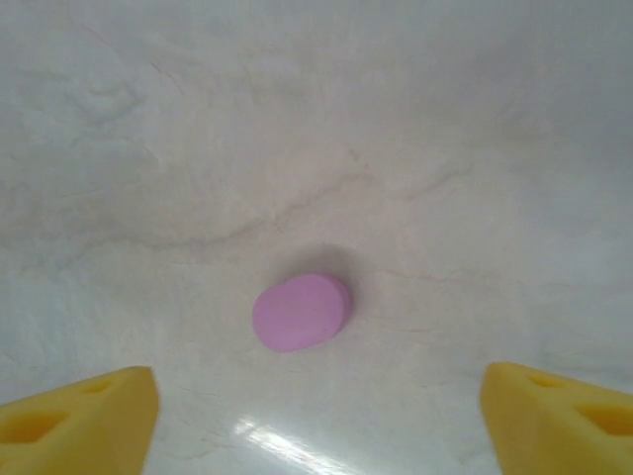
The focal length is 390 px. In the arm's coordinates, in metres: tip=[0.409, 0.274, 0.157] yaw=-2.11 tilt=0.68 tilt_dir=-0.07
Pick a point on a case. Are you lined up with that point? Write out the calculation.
Case: pixel (300, 312)
Where the gripper would land if lowered vertically: (402, 328)
Error right in the image ≈ -0.056 m
Error up in the image ≈ 0.011 m
Image right, in the arm's axes = (cos(yaw), sin(yaw)) = (cos(-2.11), sin(-2.11)) = (-0.513, -0.858)
Image up, in the arm's axes = (-sin(yaw), cos(yaw)) = (0.858, -0.513)
Move = error right · image right + error up · image up = -0.056 · (-0.513, -0.858) + 0.011 · (0.858, -0.513) = (0.038, 0.042) m
New position = tip + move = (0.409, 0.274) + (0.038, 0.042) = (0.447, 0.316) m
Length of the move = √(0.038² + 0.042²) = 0.057 m
Lined up (within 0.02 m)? 0.057 ≥ 0.02, so no
